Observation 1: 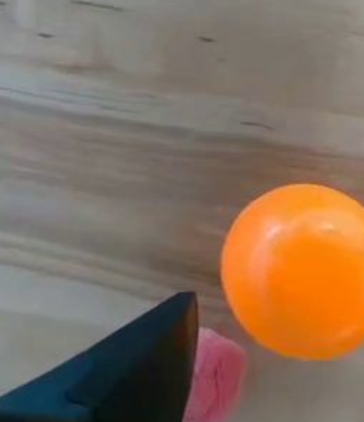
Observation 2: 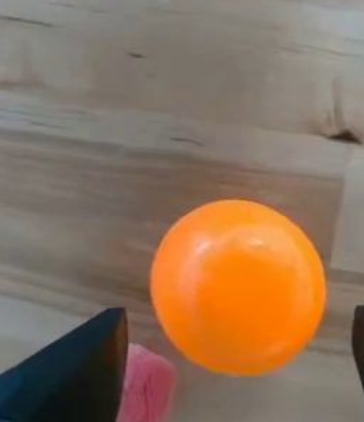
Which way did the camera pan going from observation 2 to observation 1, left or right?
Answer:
Left.
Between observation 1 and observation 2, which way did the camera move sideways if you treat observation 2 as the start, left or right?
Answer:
Left.
